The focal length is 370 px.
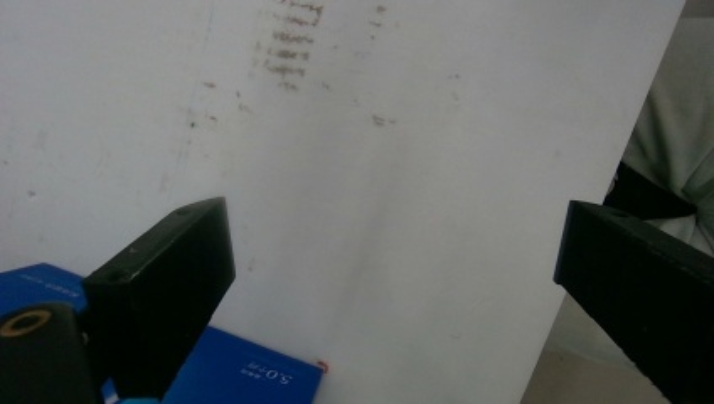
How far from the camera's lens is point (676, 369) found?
63 millimetres

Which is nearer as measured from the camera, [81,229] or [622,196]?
[81,229]

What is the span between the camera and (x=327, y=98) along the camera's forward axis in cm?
25.7

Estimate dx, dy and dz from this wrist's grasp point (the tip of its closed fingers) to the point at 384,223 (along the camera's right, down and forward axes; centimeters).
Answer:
(1.0, 0.7, 14.8)

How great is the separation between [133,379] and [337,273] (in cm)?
20.4

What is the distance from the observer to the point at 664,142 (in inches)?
14.84

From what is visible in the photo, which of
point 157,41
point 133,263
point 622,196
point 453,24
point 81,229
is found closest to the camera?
point 133,263

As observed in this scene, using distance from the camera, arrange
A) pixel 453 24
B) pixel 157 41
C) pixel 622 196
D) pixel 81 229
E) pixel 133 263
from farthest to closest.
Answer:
pixel 622 196 → pixel 81 229 → pixel 157 41 → pixel 453 24 → pixel 133 263

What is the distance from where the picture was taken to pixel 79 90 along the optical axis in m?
0.276

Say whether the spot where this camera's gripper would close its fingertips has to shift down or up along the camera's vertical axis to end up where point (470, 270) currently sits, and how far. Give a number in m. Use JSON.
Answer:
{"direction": "down", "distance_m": 0.041}

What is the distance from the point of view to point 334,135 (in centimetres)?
25.9

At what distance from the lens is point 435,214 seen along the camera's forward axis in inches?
10.14

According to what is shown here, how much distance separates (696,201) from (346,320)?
43.0 cm

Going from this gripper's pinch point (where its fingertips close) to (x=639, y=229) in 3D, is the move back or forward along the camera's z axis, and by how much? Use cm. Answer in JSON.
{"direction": "back", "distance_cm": 4.0}

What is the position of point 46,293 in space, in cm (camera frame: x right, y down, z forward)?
(-21.9, 6.4, 25.6)

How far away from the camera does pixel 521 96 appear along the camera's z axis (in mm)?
244

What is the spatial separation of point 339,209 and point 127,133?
6.77 inches

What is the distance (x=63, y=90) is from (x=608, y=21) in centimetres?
39.2

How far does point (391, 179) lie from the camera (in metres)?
0.258

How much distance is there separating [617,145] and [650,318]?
0.219m

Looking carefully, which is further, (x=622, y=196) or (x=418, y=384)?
(x=622, y=196)

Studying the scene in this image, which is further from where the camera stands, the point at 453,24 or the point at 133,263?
the point at 453,24

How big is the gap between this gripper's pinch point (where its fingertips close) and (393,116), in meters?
0.156

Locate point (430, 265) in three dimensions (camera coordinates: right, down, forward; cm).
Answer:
(5.2, 4.5, 26.1)

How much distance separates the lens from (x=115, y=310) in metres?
0.063

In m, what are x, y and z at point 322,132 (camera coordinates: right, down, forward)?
(-0.025, -0.050, 0.260)

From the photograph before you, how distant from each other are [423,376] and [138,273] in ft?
0.827
